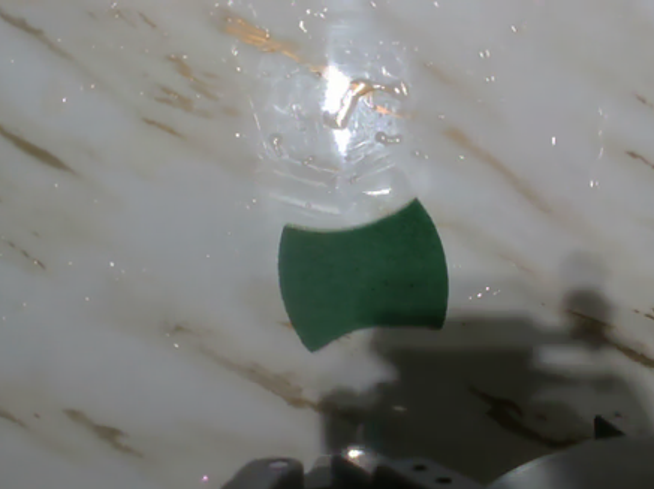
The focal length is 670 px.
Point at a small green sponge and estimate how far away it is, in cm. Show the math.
Location: (362, 275)
Edge pixels: (281, 293), (444, 261)
Size in the image = sqrt((444 - 281)^2 + (293 - 261)^2) = 166 px
Actual size: about 10.5 cm
Depth = focal length * actual size / size in the image = 670 * 10.5 / 166 = 42.4 cm
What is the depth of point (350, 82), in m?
0.415
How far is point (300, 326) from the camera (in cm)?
43.0
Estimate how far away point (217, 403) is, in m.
0.434
